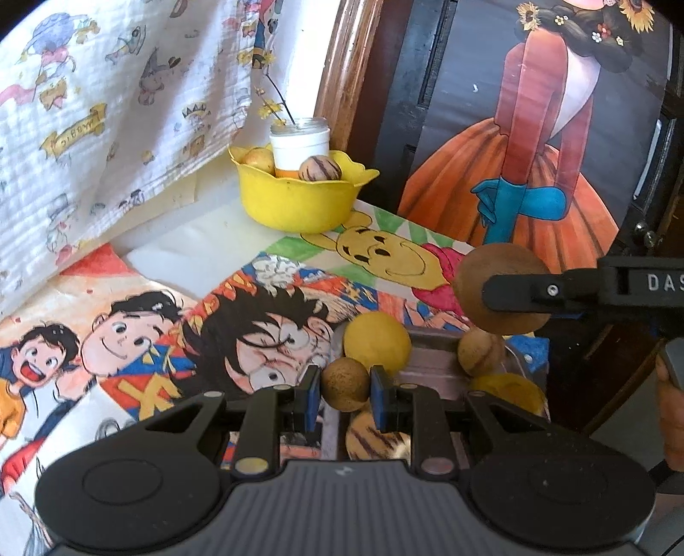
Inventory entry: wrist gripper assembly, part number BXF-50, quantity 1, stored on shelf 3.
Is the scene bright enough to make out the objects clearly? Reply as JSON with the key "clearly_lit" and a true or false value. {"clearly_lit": true}
What's the depth of the spot at column 310, row 507 in this frame? Round it. Write numbers in words. five centimetres
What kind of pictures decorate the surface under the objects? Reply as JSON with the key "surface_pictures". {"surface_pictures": "colorful cartoon characters"}
Figure out whether the spot at column 284, row 301 or the spiky-haired character seen at column 265, row 338 is nearer the camera. the spiky-haired character seen at column 265, row 338
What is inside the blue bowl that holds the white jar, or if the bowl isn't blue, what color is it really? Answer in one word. Yellow
The spot at column 542, row 177 closer than 31 centimetres to the lens? no
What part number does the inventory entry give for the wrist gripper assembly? The part number given is BXF-50.
